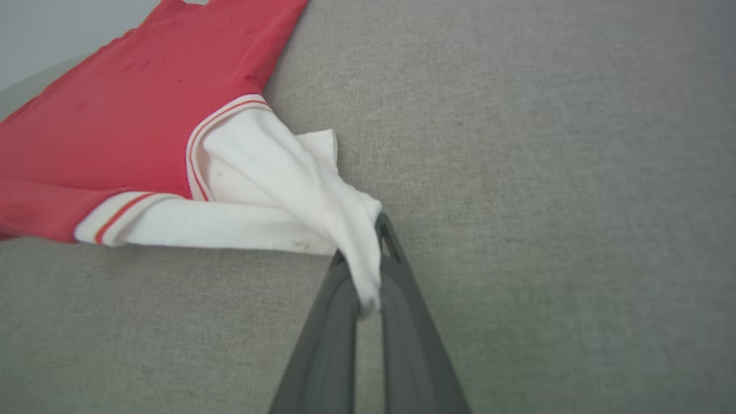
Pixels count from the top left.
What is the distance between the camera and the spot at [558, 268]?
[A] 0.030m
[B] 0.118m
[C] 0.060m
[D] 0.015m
B
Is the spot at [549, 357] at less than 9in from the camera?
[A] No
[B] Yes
B
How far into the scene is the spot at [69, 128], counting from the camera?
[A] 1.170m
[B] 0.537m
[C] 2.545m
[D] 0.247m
D
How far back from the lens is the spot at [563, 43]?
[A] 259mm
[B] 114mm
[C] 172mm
C
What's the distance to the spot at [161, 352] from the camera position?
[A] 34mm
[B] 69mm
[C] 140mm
C
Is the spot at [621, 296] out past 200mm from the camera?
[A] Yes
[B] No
B
